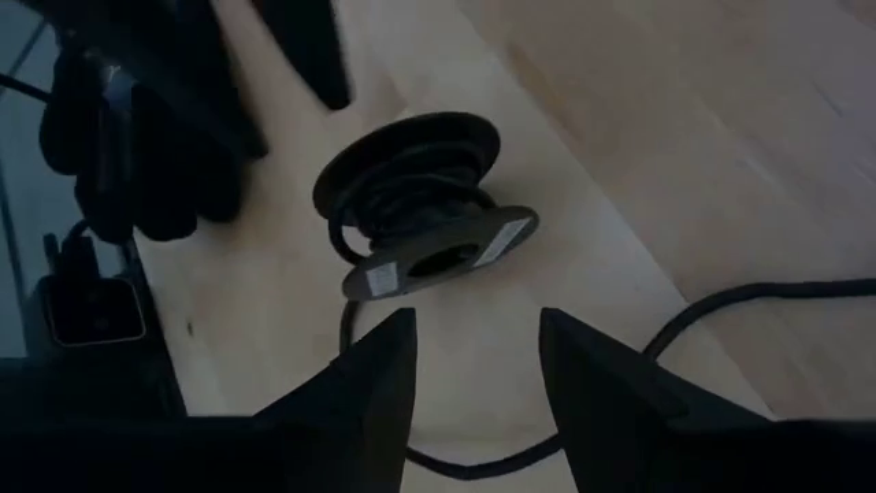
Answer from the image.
The left/right displacement of the dark disc at (442, 144) relative to the tool tip is 1.1cm left.
To reach the spool, the hand has to go left.
To be level with the dark disc at (442, 144), the gripper must still advance 3.4cm.
Projected onto the approach axis, the distance from the fingertips to the spool comes to 2.8cm.
Looking through the wrist camera, the vertical separation between the gripper's forward line and the dark disc at (442, 144) is 3.9cm up.
Going by the hand-eye camera, the hand must shift toward the spool up.
